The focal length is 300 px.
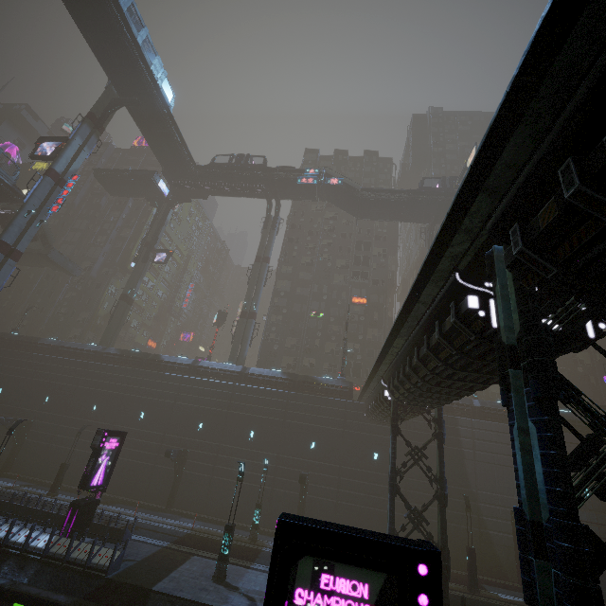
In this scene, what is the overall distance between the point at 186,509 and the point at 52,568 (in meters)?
15.1

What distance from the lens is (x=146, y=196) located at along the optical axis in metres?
50.9

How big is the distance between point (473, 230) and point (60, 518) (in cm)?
2755

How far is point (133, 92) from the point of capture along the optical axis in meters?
35.8

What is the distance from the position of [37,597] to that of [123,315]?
114ft

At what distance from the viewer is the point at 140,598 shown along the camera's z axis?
13.9 meters

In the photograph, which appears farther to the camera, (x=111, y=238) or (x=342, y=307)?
(x=111, y=238)

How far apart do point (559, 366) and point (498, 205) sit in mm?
47705

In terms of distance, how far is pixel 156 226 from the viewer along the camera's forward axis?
4766cm

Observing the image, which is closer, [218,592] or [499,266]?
[499,266]

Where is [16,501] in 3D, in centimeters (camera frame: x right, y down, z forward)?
(-2142, 1483, 2266)

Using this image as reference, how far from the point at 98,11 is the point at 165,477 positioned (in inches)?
1786

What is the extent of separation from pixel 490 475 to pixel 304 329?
1069 inches

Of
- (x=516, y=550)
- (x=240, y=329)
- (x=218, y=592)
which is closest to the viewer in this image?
(x=218, y=592)

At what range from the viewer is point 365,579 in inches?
162

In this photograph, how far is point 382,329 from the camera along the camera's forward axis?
150ft

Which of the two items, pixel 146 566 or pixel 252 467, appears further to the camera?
pixel 252 467

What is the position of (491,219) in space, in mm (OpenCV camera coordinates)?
(3789, -1681, 6078)

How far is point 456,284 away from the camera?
7.89 m

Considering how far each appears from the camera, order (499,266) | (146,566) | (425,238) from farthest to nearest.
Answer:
1. (425,238)
2. (146,566)
3. (499,266)

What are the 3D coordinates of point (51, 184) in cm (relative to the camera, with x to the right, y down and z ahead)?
(-2546, -1204, 3069)

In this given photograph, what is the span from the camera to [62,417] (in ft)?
108

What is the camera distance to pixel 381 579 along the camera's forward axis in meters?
4.11
